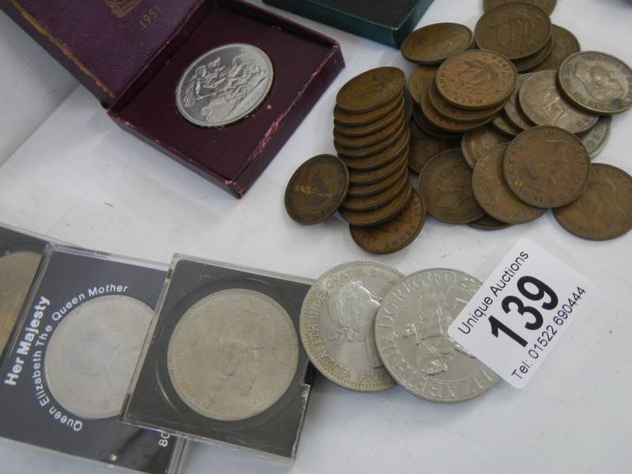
[INFO] the coin with fid def inscription located at (x=429, y=336) grasp width: 0.037 meters.
[INFO] width of the black plastic coin holder located at (x=159, y=385): 0.049 meters.
[INFO] true width of the silver coin with portrait located at (x=233, y=355): 0.040 meters.
[INFO] the coin with fid def inscription located at (x=429, y=336) observed depth: 0.217 meters.
[INFO] the tarnished bronze coin located at (x=547, y=167) width (real): 0.026 meters.
